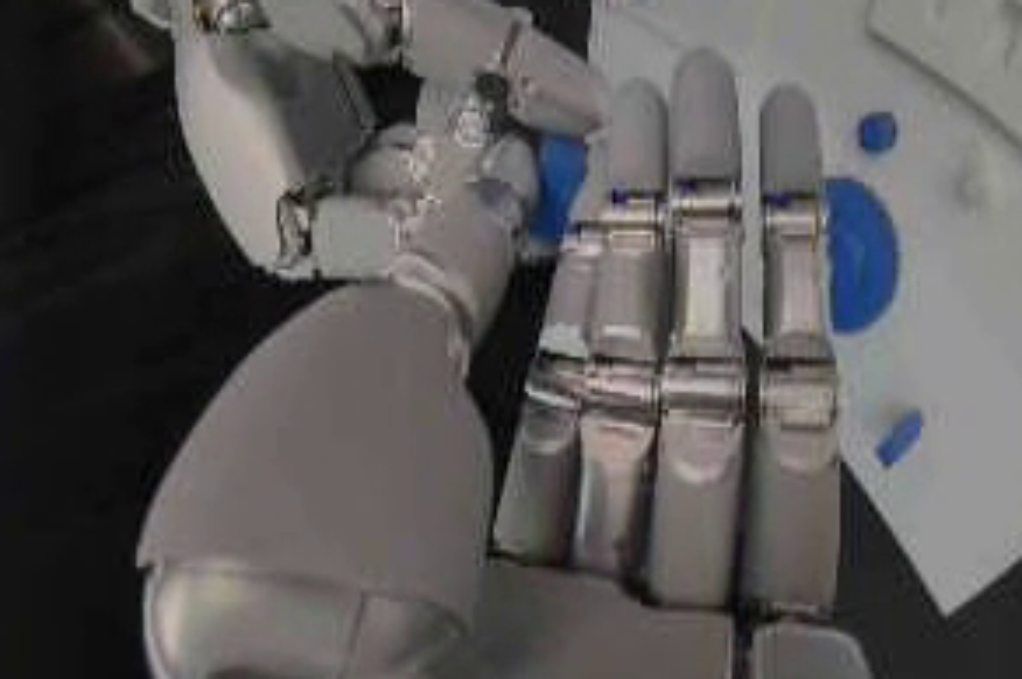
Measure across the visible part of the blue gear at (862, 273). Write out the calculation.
True size ≈ 5.4 cm
Endpoints: (862, 183), (862, 330)
Size in pixels = 330 - 183 = 147 px
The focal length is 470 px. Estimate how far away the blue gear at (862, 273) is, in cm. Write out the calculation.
Depth = focal length × true size / size in pixels = 470 × 5.4 / 147 = 17.3 cm
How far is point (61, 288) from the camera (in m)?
0.891
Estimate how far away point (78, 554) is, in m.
0.548
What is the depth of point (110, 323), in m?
0.840
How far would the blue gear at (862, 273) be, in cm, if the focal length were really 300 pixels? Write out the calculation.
Depth = focal length × true size / size in pixels = 300 × 5.4 / 147 = 11.0 cm
